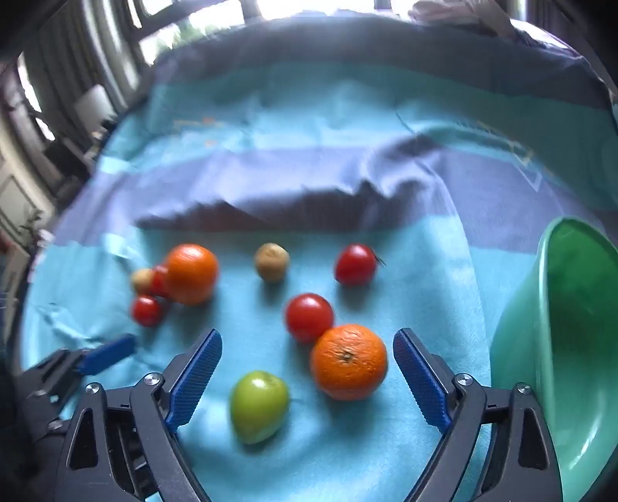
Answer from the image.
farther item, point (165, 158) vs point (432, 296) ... point (165, 158)
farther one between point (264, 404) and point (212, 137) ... point (212, 137)
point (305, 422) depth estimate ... 0.12 meters
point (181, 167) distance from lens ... 0.30 meters
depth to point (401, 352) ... 0.10 meters
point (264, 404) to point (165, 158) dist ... 0.41 meters
